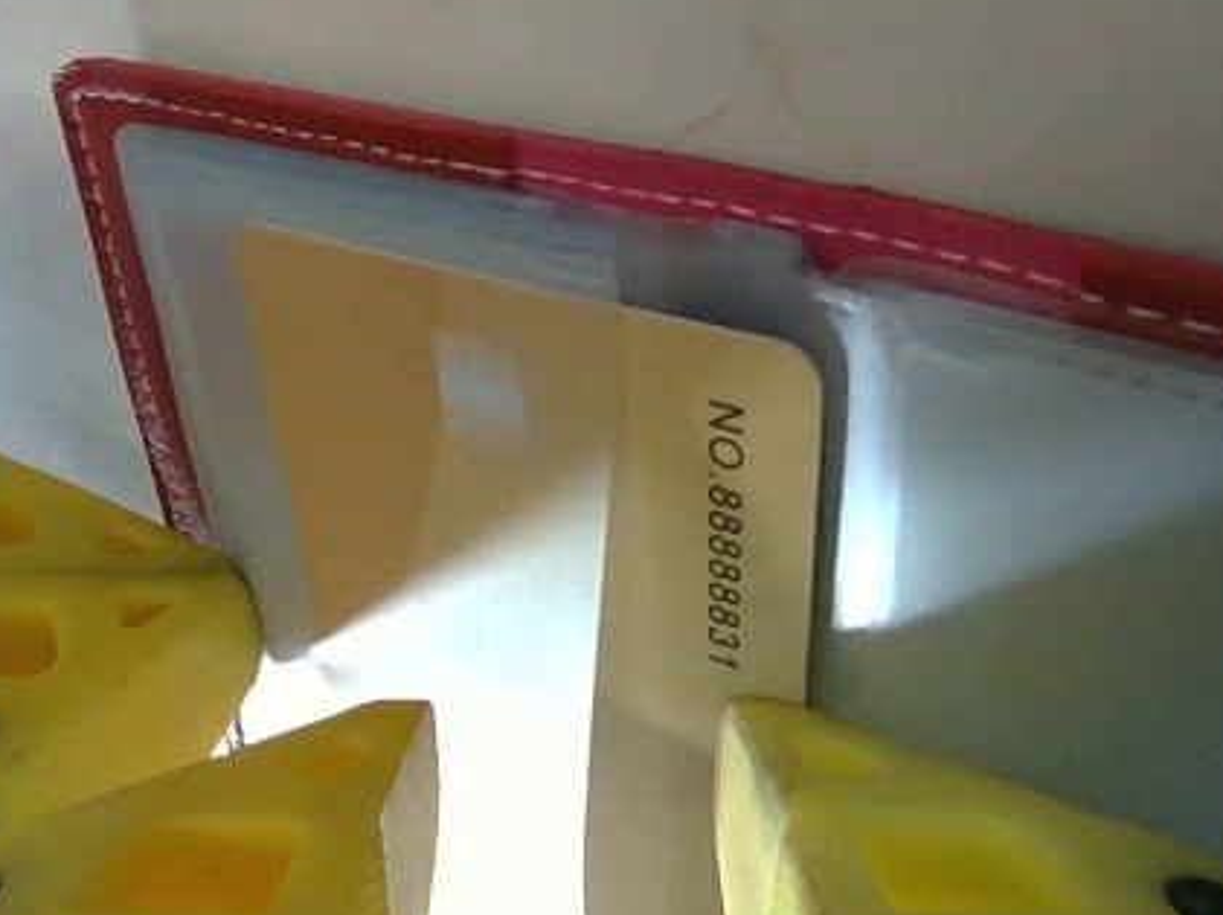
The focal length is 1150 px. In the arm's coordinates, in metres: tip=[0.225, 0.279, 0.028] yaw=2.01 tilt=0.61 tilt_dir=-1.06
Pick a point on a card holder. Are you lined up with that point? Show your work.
Card holder: pixel (1160, 521)
Spot straight below the gripper: (635, 695)
Gap right in the image ≈ 0.035 m
Gap up in the image ≈ 0.032 m
Image right, in the arm's axes = (cos(yaw), sin(yaw)) = (cos(2.01), sin(2.01)) = (-0.425, 0.905)
Image up, in the arm's axes = (-sin(yaw), cos(yaw)) = (-0.905, -0.425)
Move = gap right × image right + gap up × image up = 0.035 × (-0.425, 0.905) + 0.032 × (-0.905, -0.425) = (-0.044, 0.018) m
Target = tip + move = (0.225, 0.279) + (-0.044, 0.018) = (0.181, 0.297) m
Length of the move = √((-0.044)² + 0.018²) = 0.048 m
Lined up (within 0.02 m)? 0.048 ≥ 0.02, so no
